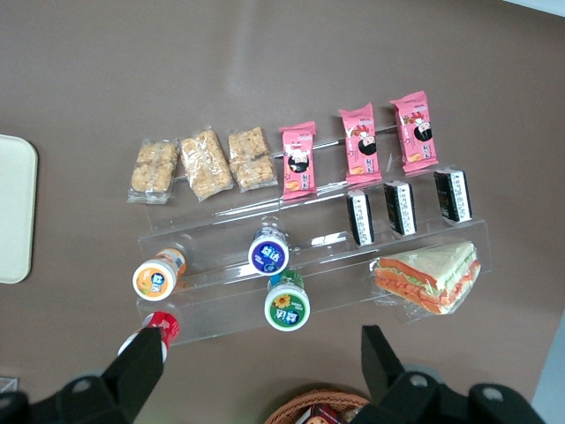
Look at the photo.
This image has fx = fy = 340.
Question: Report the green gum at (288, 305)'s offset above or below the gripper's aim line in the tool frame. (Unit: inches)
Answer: You'd move 4 in down.

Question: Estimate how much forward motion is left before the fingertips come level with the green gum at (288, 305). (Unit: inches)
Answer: 10 in from the fingertips.

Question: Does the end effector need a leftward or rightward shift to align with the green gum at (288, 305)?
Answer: That's right.

